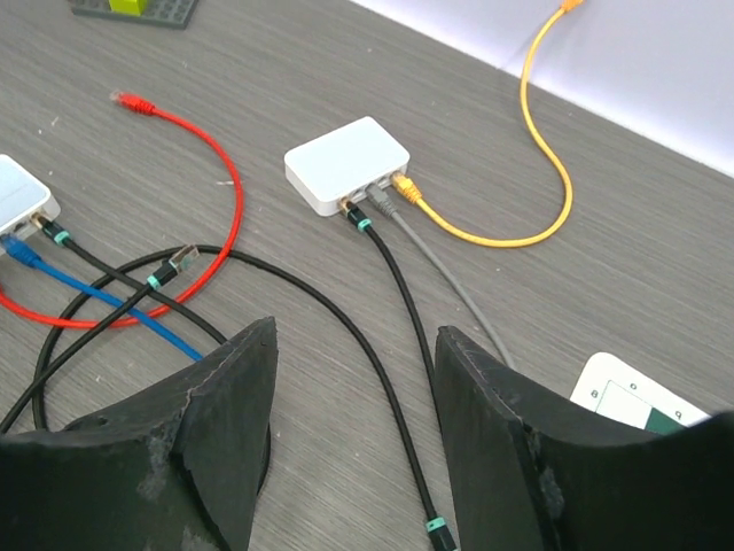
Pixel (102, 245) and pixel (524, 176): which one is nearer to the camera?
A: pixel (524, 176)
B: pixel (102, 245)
B
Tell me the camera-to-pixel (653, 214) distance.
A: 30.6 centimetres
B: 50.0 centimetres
B
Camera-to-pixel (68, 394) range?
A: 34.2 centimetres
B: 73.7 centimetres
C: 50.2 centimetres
A
